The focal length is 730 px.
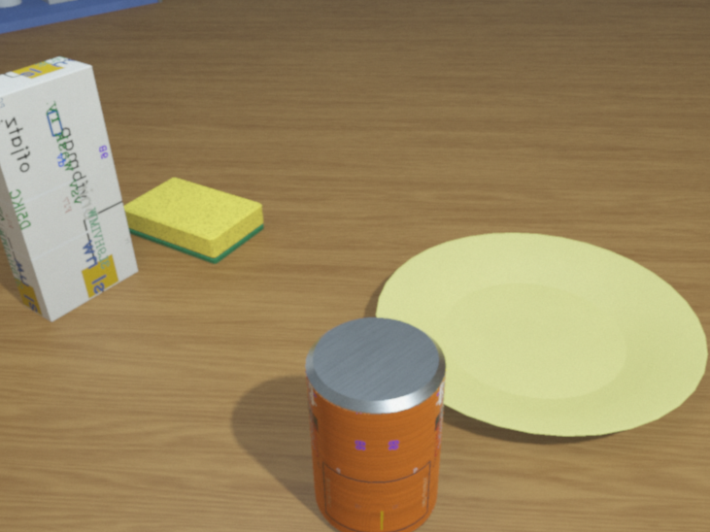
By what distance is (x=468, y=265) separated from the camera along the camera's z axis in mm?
621

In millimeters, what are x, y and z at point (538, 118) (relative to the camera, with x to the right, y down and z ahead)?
(231, -185, 912)

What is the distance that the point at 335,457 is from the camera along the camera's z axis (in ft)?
1.245

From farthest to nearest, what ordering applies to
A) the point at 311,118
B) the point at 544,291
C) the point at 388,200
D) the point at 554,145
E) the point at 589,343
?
the point at 311,118
the point at 554,145
the point at 388,200
the point at 544,291
the point at 589,343

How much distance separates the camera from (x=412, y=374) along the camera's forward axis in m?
0.368

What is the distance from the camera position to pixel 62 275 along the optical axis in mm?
580

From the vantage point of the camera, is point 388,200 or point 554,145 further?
point 554,145

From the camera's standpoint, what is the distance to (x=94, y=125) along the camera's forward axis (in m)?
0.559

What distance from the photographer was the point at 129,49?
117.3 centimetres

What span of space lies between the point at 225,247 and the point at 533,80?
57.8cm

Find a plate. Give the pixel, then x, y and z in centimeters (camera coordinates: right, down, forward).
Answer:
[550,332], at (15.0, 5.1, 55.8)

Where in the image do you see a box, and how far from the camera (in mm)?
(50, 183), 545 mm

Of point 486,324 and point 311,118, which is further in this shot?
point 311,118

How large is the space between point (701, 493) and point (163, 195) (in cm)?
51.8

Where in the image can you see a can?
[376,426]

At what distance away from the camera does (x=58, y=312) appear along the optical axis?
23.16 inches

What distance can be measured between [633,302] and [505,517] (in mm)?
234

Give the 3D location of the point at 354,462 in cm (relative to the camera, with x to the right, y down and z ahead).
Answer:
(0.0, 10.2, 37.4)

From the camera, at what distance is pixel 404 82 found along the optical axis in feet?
3.376

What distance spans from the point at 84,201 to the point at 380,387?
331 millimetres

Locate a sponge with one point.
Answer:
(194, 219)
